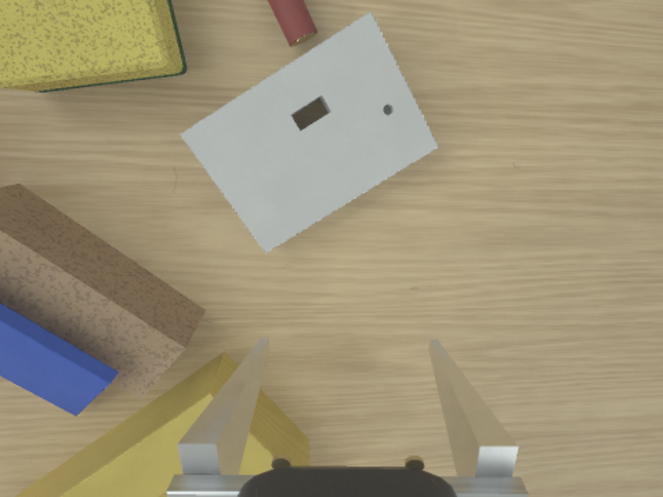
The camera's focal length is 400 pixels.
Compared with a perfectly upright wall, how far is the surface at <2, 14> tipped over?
about 90°
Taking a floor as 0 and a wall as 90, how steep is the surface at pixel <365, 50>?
about 0°
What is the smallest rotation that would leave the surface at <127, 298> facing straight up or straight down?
about 90°
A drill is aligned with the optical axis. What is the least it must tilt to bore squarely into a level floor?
about 18°
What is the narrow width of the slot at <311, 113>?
about 0.8 centimeters
